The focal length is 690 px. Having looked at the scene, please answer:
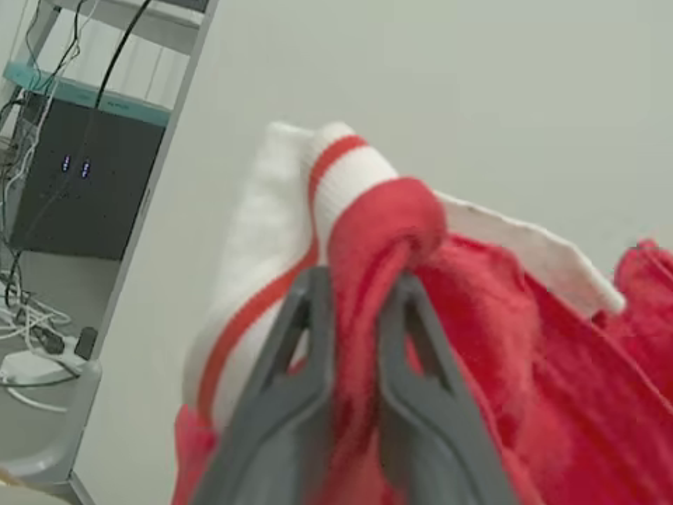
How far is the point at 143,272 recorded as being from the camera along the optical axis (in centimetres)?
102.7

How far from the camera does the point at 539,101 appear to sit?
0.60m

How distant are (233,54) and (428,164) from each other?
15.62 inches

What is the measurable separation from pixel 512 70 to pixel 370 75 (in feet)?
0.59

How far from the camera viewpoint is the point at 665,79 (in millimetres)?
524

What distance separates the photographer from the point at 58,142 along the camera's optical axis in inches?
79.60

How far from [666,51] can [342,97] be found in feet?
1.17

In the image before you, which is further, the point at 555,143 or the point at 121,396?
the point at 121,396

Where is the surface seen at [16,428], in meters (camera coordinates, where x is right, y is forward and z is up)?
(-0.587, 1.274, -0.322)

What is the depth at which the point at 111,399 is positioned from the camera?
1044 mm

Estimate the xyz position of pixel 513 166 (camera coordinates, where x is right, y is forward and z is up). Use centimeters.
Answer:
(15.8, 60.9, 7.7)

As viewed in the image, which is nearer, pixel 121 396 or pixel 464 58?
pixel 464 58

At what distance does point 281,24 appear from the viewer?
2.871ft

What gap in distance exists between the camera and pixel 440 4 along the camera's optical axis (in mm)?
693

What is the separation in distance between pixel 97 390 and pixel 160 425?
0.20m

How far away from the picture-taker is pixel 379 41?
0.75 m

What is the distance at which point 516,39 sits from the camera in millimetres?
626

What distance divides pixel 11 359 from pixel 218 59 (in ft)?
2.70

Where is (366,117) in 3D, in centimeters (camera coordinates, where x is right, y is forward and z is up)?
(3.2, 74.2, 14.7)

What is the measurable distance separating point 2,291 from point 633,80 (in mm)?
1626
